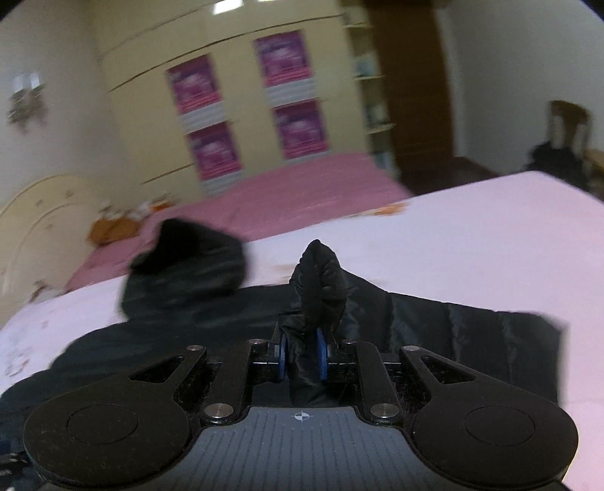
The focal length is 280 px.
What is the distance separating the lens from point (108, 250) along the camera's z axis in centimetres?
146.5

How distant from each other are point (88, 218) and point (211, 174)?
3.709 ft

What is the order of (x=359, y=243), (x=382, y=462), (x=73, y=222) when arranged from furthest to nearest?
(x=73, y=222) > (x=359, y=243) > (x=382, y=462)

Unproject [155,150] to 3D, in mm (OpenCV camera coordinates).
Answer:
(-1270, -941, 2075)

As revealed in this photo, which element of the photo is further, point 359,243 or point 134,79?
point 134,79

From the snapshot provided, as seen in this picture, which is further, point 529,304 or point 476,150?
point 476,150

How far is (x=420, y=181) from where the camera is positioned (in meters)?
2.566

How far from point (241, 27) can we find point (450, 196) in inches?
83.31

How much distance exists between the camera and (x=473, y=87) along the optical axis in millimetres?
2105

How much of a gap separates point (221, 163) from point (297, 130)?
2.272 feet

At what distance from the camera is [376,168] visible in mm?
1514

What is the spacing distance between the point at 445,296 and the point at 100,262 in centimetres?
172.6

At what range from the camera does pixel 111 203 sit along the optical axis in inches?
68.03

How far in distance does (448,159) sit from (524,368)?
324.7cm

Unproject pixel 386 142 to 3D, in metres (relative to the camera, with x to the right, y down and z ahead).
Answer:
(0.863, -1.201, 2.641)

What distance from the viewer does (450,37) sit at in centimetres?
200.2

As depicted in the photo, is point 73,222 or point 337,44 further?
point 337,44

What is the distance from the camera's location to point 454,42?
1.997 m

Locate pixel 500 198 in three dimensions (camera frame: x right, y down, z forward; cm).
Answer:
(43.7, -13.4, 50.1)

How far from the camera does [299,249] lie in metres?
0.528

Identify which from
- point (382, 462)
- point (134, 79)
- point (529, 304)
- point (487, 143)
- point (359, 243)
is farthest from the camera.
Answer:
point (487, 143)

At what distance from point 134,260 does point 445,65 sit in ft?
10.757

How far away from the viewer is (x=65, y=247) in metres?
1.218
